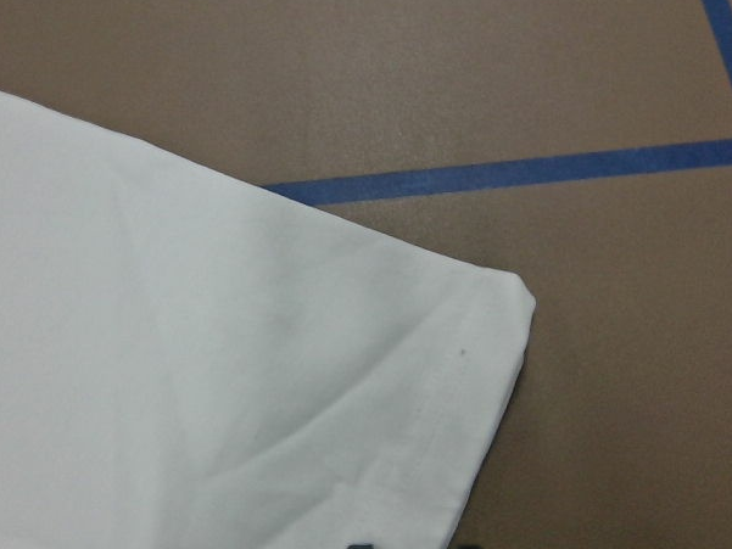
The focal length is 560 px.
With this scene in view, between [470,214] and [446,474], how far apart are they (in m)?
0.084

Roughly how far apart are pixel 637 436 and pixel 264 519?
4.33 inches

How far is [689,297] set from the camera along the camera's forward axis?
0.176m

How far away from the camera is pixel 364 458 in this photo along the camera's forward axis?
0.538 ft

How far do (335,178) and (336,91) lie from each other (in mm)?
37

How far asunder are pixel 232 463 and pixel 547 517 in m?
0.092

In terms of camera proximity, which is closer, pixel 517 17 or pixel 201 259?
pixel 201 259

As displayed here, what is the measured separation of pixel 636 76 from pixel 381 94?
93 mm

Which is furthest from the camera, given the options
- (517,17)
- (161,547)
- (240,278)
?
(517,17)

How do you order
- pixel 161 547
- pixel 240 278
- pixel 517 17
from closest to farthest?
pixel 161 547
pixel 240 278
pixel 517 17

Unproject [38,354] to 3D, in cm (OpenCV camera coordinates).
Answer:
(-10.7, 2.6, 18.4)

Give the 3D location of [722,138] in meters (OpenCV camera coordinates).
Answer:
(0.123, -0.047, 0.194)

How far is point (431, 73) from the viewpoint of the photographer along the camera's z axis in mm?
212

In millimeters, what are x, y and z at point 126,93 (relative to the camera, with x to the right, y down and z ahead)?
(-94, -71, 219)

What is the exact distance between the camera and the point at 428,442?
0.164 m

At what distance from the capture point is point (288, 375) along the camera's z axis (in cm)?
17.5

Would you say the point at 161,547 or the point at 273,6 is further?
the point at 273,6

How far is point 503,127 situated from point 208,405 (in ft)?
0.452

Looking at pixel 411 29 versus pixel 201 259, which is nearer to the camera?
pixel 201 259

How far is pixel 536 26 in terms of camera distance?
21.6 cm

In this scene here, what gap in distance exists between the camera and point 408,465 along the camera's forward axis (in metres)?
0.162

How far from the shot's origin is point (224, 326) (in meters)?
0.183

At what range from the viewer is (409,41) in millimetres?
218
